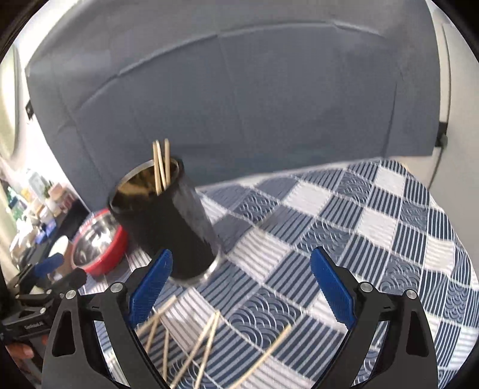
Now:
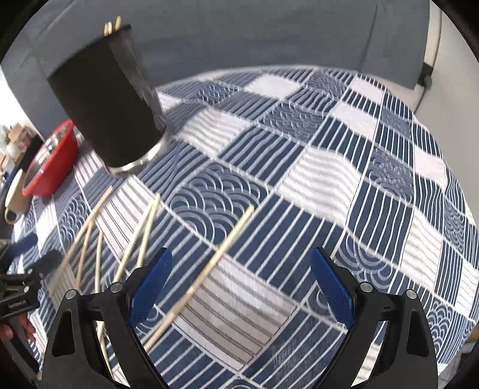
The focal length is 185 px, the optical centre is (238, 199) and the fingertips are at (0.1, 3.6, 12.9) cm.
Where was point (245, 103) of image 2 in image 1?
[284, 223]
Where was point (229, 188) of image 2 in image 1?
[274, 309]
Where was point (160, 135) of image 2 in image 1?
[214, 257]
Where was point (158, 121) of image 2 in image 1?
[214, 248]
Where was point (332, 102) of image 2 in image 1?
[359, 210]
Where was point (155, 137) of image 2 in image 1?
[211, 259]
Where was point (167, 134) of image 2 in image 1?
[219, 253]
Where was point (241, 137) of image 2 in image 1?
[283, 263]
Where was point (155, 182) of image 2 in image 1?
[214, 298]
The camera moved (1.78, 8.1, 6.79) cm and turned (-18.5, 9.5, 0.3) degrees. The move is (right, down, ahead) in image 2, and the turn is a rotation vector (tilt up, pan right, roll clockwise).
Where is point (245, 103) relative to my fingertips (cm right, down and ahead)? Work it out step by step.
Same point in image 1: (284, 223)
Lens distortion: too large to triangulate
Depth ≈ 24.9 cm
Right of the camera ≈ 0.9 cm
Down from the camera ≈ -14.2 cm
From the fingertips = (right, down, depth) - fingertips = (0.9, -14.2, 24.9) - (0.1, 3.6, 12.9) = (0.8, -17.8, 12.0) cm
Would the fingertips close on that exact spot? no
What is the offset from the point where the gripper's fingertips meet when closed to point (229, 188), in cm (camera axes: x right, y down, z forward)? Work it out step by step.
Same point in image 1: (274, 309)
Lens distortion: too large to triangulate
Depth ≈ 17.6 cm
Right of the camera = (x - centre x) × depth / focal length = (229 - 238) × 17.6 / 185 = -0.9 cm
Down from the camera = (y - centre y) × depth / focal length = (188 - 199) × 17.6 / 185 = -1.0 cm
From the fingertips = (right, down, depth) - fingertips = (-0.9, -1.0, 17.6) - (0.1, 3.6, 12.9) = (-1.0, -4.6, 4.7) cm
Would the fingertips close on that exact spot? no
